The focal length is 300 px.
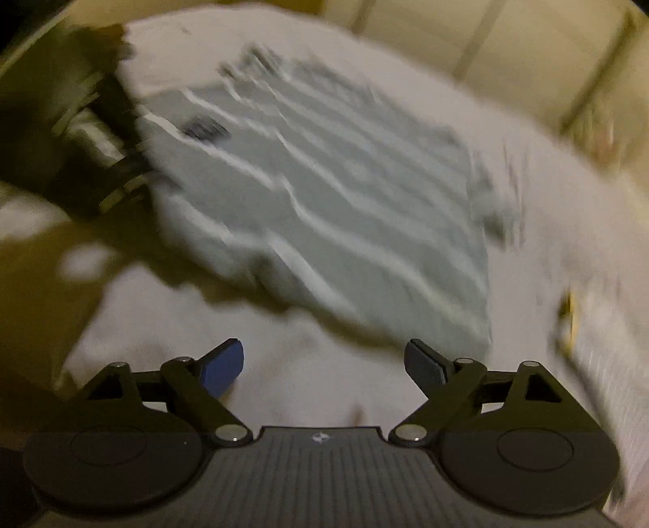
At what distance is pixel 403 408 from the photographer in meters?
0.204

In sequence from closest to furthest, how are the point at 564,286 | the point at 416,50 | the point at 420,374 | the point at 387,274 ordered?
the point at 420,374, the point at 387,274, the point at 564,286, the point at 416,50

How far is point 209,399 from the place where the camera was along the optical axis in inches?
2.69

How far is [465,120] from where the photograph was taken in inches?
27.49

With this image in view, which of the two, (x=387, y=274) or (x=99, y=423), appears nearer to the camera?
(x=99, y=423)

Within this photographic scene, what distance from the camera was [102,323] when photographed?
167 mm

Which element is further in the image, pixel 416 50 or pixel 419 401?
pixel 416 50

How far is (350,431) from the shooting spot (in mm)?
57

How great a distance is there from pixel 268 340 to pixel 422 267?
0.179 metres

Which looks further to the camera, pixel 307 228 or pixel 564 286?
pixel 564 286

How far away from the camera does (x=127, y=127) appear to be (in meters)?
0.161

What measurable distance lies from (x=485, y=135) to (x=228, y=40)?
73.7cm

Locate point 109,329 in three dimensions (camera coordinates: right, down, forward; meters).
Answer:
(-0.147, 0.040, 0.167)

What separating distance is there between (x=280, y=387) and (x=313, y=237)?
0.139 meters

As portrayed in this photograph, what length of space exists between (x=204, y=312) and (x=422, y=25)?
2270 millimetres

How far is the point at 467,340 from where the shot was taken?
264 mm

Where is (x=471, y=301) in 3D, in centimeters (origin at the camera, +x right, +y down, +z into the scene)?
(16.6, 3.2, 29.6)

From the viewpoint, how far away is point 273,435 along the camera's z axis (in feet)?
0.181

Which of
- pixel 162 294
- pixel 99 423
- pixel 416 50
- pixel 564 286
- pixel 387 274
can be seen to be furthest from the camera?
pixel 416 50

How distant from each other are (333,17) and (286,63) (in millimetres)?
1839

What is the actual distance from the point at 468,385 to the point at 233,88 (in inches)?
19.81

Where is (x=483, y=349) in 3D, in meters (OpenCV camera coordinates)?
(0.167, 0.079, 0.264)

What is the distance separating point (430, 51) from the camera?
5.137 feet
